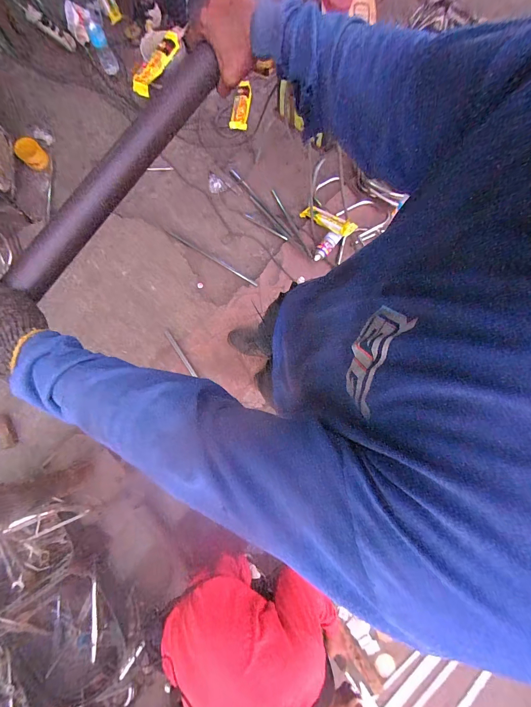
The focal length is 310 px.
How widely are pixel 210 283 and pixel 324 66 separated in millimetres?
1117

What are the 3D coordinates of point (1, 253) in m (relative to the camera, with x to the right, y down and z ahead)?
(-1.198, -0.455, 1.426)

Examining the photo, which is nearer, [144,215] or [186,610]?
[186,610]

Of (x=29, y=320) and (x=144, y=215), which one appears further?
(x=144, y=215)

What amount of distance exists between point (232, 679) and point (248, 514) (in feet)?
2.866

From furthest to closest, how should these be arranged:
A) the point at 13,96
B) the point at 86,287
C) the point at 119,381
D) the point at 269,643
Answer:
the point at 13,96 > the point at 86,287 > the point at 269,643 > the point at 119,381

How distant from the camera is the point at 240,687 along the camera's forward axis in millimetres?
740

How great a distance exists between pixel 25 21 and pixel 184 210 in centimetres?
123.3

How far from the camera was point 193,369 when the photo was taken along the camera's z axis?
1.364 m

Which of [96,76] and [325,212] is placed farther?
[96,76]

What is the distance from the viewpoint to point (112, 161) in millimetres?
1818

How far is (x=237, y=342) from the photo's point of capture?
1.338 meters

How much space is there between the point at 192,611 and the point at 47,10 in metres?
2.691

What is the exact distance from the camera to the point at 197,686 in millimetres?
768

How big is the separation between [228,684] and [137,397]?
2.881 ft

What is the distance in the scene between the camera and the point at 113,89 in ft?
5.622

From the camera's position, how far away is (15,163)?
164.2 cm

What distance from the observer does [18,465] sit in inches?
53.57

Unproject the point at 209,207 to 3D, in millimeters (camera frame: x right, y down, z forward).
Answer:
(-289, -748, 1612)

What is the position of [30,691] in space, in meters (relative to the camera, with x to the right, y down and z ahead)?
(-0.761, 1.098, 1.019)

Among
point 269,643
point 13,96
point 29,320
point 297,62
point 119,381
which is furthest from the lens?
point 13,96

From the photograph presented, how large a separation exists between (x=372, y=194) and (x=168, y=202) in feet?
3.228

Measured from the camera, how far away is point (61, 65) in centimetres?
168.5
